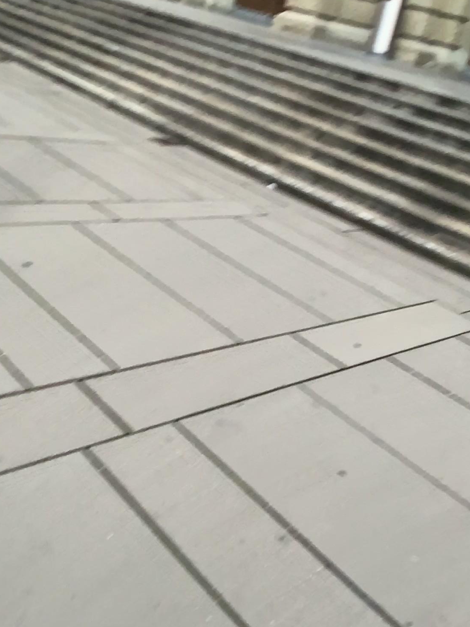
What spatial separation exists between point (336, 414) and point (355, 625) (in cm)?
117

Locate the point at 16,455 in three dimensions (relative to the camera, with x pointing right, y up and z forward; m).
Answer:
(-0.73, -0.48, 2.30)

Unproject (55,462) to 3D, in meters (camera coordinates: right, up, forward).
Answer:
(-0.61, -0.50, 2.31)

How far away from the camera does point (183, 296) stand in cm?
389

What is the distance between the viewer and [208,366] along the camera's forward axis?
3.18 meters

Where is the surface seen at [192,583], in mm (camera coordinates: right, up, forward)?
(-122, -777, 1965)

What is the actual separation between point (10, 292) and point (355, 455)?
1.88 m

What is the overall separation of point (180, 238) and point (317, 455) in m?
2.42

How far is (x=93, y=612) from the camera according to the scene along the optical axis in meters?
1.80

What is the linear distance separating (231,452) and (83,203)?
9.52 ft

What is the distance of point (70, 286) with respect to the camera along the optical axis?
365 centimetres

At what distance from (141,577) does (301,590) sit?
480 millimetres

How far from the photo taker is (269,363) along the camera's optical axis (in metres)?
3.35

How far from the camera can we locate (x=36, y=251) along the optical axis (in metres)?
3.98

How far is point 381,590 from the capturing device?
211 cm

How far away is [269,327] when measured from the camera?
3.74 meters

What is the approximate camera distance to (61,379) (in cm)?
278
